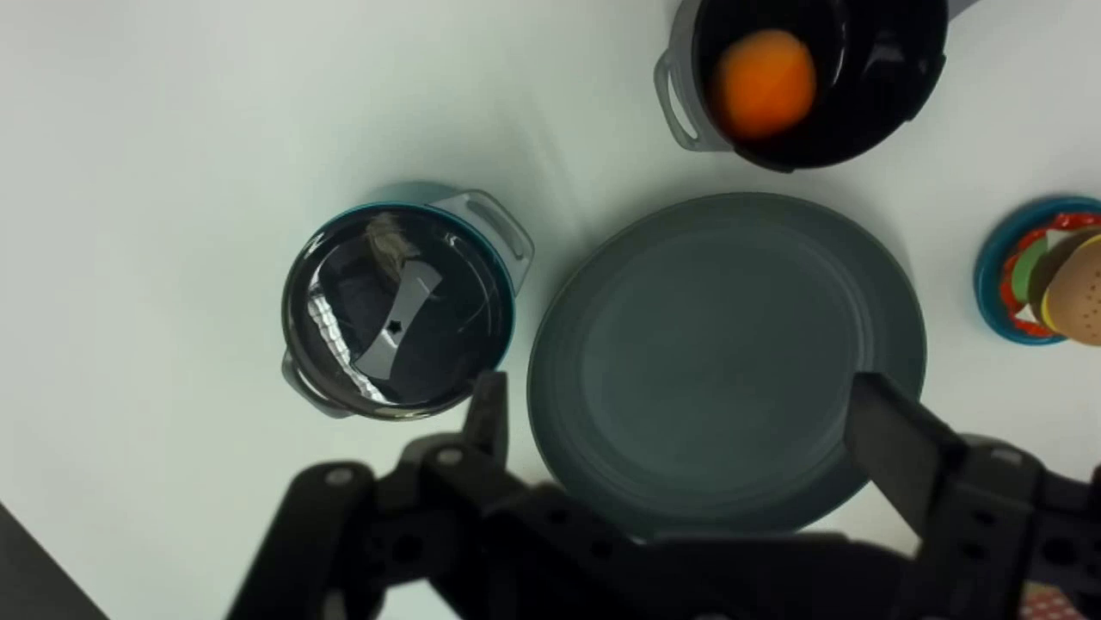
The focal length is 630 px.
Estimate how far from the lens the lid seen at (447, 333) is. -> 32.0 centimeters.
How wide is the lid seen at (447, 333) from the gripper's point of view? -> 11.4 centimeters.
